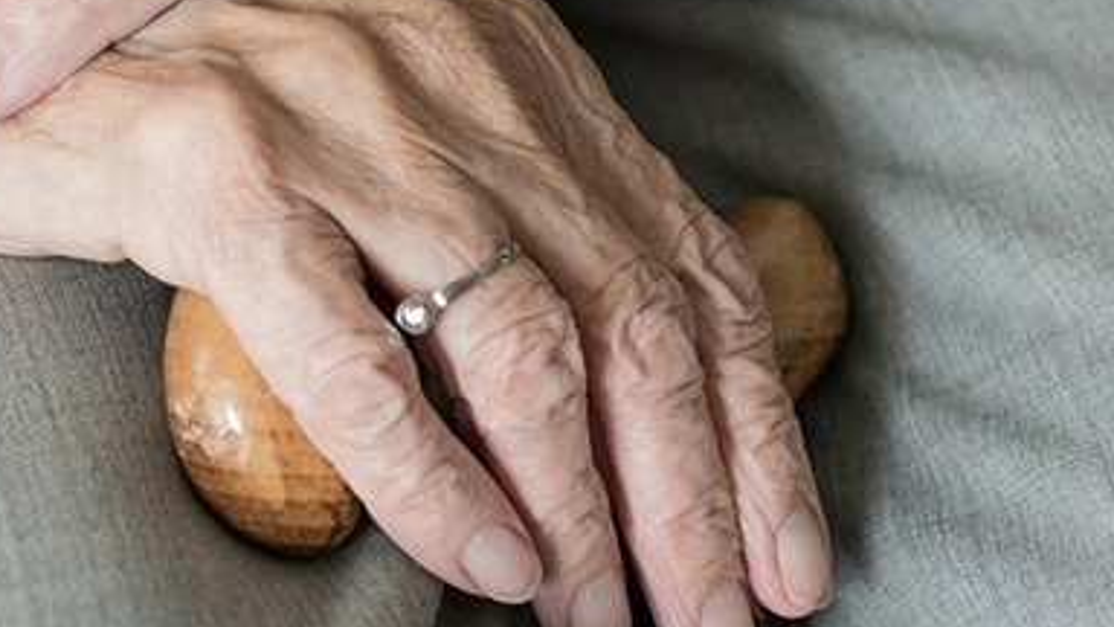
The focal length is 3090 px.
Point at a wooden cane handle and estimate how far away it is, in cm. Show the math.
Pixel: (300, 474)
Opposite edges: (178, 451), (839, 277)
Size in pixels = √((839 - 178)² + (451 - 277)²) = 684 px
Actual size ≈ 10.6 cm
Distance from the camera = focal length × actual size / size in pixels = 3090 × 10.6 / 684 = 47.9 cm
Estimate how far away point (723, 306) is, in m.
0.506
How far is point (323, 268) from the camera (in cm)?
46.8
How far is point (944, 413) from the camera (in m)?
0.533
